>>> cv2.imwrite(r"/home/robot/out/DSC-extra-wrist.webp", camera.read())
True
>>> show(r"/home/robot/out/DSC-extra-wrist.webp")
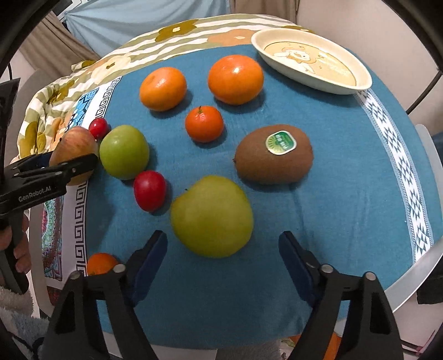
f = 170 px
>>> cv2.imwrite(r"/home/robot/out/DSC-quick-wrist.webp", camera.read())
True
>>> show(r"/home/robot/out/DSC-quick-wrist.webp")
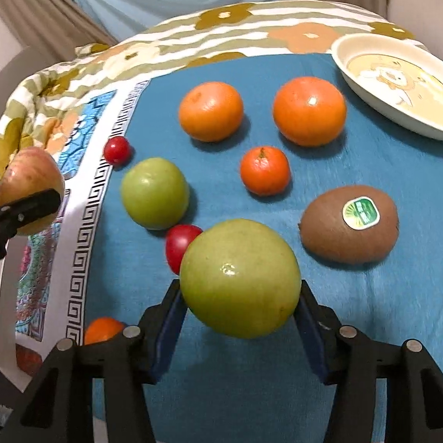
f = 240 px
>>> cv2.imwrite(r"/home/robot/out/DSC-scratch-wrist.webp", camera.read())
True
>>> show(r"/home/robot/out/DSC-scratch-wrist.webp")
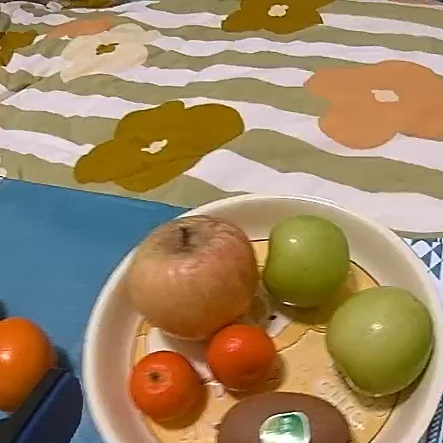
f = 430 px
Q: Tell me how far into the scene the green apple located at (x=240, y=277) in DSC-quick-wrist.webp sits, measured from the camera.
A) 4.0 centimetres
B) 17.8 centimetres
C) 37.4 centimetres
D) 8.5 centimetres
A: D
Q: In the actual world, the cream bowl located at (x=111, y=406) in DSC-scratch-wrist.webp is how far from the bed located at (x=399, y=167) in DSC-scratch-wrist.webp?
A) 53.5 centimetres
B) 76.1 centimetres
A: A
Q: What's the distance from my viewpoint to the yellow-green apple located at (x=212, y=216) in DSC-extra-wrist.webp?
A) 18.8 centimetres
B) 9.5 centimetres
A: B
